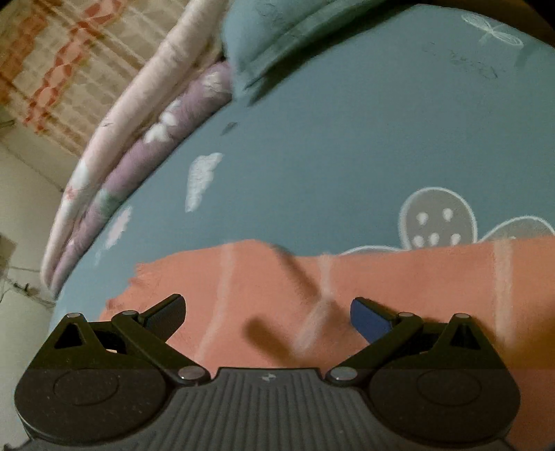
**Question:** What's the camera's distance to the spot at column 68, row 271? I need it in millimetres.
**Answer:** 941

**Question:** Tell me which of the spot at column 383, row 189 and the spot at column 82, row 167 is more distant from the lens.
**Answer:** spot at column 82, row 167

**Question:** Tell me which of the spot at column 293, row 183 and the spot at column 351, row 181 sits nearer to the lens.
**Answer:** spot at column 351, row 181

